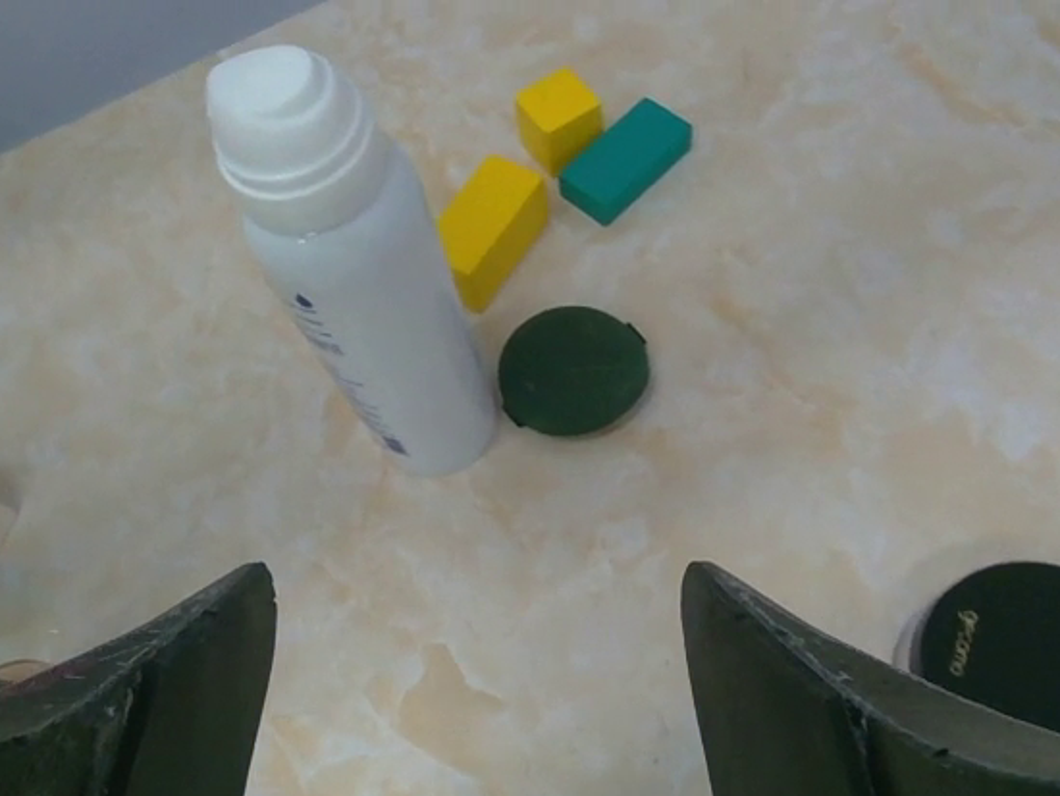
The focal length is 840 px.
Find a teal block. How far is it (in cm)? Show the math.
Position in the image: (646, 143)
Endpoints: (577, 206), (676, 114)
Apparent size = √((676 − 577)² + (206 − 114)²) = 135 px
Real size ≈ 5.3 cm
Distance = focal length × real size ÷ apparent size = 840 × 5.3 ÷ 135 = 33.0 cm
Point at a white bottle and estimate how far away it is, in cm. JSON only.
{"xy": [317, 172], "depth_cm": 16.3}
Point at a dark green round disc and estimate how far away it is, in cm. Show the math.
Position in the image: (571, 374)
Endpoints: (500, 371), (648, 371)
Apparent size = 648 − 500 = 148 px
Real size ≈ 5.2 cm
Distance = focal length × real size ÷ apparent size = 840 × 5.2 ÷ 148 = 29.5 cm
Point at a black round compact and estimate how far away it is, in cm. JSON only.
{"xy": [1032, 640], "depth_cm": 21.9}
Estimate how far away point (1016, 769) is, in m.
0.062
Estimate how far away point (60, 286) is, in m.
0.351
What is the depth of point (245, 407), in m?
0.314
